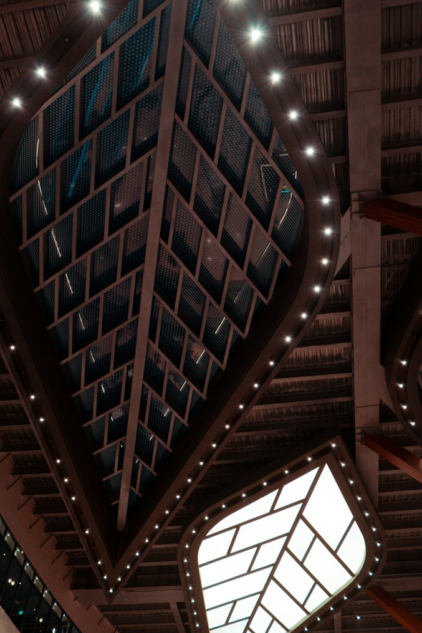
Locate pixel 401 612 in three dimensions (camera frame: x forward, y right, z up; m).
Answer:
(29.24, 8.32, -12.97)

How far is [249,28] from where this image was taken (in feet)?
44.4

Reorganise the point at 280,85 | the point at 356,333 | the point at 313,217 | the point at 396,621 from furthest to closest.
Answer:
the point at 396,621
the point at 356,333
the point at 313,217
the point at 280,85

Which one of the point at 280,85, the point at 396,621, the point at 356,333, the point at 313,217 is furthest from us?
the point at 396,621

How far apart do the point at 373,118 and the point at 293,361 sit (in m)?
10.7

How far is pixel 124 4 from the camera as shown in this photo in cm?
1279

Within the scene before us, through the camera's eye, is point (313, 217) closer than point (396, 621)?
Yes

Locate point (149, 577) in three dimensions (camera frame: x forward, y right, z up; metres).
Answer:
(33.25, -3.09, -13.13)

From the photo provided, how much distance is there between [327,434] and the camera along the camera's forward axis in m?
25.2

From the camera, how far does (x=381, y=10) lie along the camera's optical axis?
46.0 ft

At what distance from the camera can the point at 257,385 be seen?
21.7 m

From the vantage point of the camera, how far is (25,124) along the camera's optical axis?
14901 mm

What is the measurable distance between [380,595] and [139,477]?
13534 millimetres

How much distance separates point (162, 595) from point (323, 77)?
2681 cm

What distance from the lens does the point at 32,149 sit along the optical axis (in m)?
16.6

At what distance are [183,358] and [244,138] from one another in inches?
330

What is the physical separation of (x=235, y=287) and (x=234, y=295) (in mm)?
355

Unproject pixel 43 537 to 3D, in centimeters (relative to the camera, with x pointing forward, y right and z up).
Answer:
(3116, -798, -1052)

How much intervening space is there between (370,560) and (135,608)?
13.2 meters

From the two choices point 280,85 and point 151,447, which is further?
point 151,447

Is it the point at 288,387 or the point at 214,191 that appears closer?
the point at 214,191

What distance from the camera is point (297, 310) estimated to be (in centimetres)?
1943

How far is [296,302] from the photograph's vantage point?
63.2 feet
